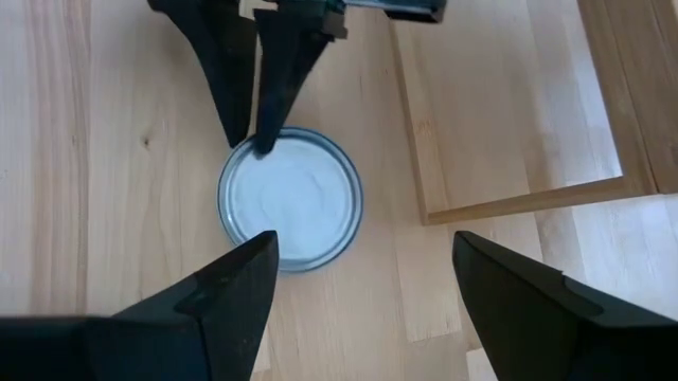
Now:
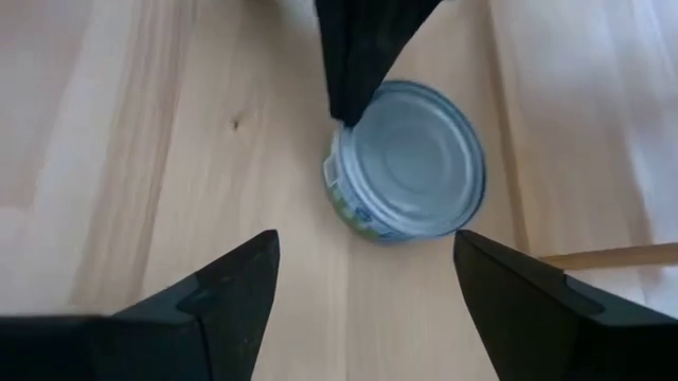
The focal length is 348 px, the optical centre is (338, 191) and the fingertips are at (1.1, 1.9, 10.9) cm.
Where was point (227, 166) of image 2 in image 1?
[144, 180]
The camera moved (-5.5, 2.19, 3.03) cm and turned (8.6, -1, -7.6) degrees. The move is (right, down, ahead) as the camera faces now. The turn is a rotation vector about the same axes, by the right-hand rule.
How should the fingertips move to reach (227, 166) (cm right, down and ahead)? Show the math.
Match in image 1: (144, 180)
Lens distortion: small
Without the rotation = (144, 180) rotated by (-8.6, 1, 7.6) degrees = (151, 207)
Disparity in x = 151 - 227 = -76 px
Pixels from centre = 151 - 338 = -187 px
Depth = (focal length * move right - pixels from centre * move ahead) / disparity = (348 * (-5.5) - (-187) * 3.03) / (-76) = (-1914 - (-566.61)) / (-76) = -1347.39 / (-76) = 17.7 cm
Right of the camera = (x - centre x) * depth / focal length = (227 - 338) * 17.7 / 348 = -5.6 cm
Down from the camera = (y - centre y) * depth / focal length = (166 - 191) * 17.7 / 348 = -1.3 cm
From the fingertips = (right, down, depth) - fingertips = (-5.6, -1.3, 17.7) - (1.1, 1.9, 10.9) = (-6.7, -3.2, 6.8) cm
Would the fingertips close on that exact spot? no
